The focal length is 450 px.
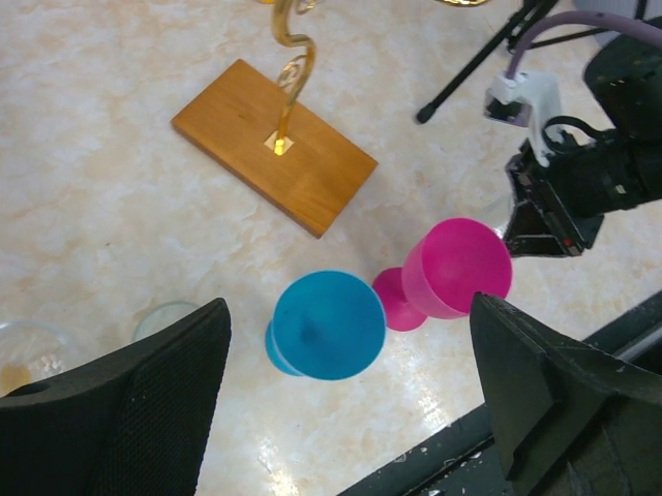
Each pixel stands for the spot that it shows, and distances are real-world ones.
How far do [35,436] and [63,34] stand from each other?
61.2 centimetres

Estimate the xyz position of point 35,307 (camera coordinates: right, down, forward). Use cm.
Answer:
(-28.6, 5.8, 44.5)

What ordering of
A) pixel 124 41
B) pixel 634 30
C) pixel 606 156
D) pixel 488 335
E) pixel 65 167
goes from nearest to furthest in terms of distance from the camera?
pixel 488 335 < pixel 634 30 < pixel 606 156 < pixel 65 167 < pixel 124 41

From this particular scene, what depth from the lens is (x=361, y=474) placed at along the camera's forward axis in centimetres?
45.7

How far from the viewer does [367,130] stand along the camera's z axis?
0.58 metres

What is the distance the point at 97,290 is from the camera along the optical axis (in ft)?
1.51

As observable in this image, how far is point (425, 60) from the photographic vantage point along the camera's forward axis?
630 millimetres

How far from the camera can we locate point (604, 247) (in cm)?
59.8

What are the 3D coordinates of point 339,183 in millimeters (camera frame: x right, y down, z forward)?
(11, -76, 525)

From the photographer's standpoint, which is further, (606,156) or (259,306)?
(259,306)

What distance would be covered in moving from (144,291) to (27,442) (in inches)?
17.30

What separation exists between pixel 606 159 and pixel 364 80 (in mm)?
362

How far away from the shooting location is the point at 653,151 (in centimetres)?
28.9

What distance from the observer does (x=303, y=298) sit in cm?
34.3

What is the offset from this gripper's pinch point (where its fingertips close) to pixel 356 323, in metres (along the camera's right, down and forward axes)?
(0.012, 0.040, 0.201)

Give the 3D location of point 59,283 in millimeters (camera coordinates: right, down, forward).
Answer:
(-269, 35, 455)

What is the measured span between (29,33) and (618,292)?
0.80m

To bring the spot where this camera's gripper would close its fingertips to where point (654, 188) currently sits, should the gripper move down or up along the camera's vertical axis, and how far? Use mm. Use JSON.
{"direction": "up", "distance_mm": 62}

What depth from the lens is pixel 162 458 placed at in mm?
96

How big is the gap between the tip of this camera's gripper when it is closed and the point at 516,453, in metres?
0.06

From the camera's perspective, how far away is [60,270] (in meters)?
0.46

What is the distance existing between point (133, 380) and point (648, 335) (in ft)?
2.21

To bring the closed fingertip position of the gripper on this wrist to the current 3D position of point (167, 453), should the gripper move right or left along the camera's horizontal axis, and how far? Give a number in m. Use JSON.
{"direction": "left", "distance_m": 0.044}

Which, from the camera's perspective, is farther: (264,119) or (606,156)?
(264,119)

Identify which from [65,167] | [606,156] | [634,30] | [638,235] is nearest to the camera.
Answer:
[634,30]

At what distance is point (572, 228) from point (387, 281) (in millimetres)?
218

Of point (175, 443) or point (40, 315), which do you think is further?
point (40, 315)
